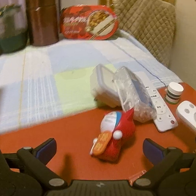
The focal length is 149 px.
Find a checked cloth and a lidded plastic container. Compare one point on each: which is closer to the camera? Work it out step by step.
Checked cloth: pixel (40, 88), depth ≈ 28.3 cm
Lidded plastic container: pixel (102, 88), depth ≈ 21.3 cm
Compare the depths: 21.3 < 28.3
Closer to the camera: lidded plastic container
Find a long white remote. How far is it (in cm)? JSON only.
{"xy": [160, 107], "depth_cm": 23.7}
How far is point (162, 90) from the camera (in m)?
0.294
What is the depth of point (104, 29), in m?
0.474
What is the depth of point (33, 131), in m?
0.206
